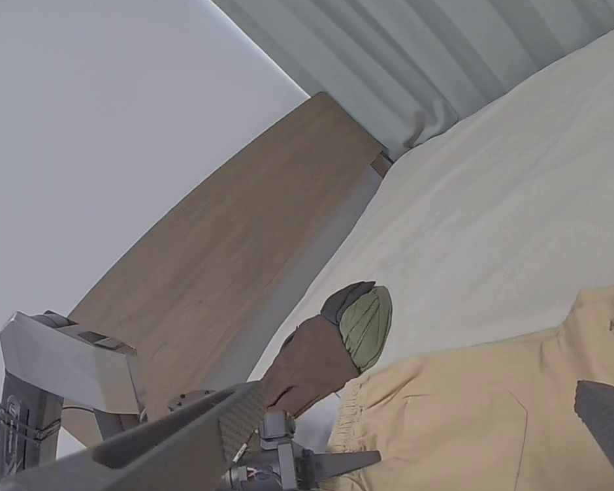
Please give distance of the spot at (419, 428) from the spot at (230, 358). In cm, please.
78.9
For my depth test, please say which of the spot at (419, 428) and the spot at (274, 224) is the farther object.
spot at (274, 224)
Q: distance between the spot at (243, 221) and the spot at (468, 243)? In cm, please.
79.4
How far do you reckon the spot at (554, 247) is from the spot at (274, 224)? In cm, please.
94.5
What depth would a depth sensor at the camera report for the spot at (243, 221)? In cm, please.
114.7
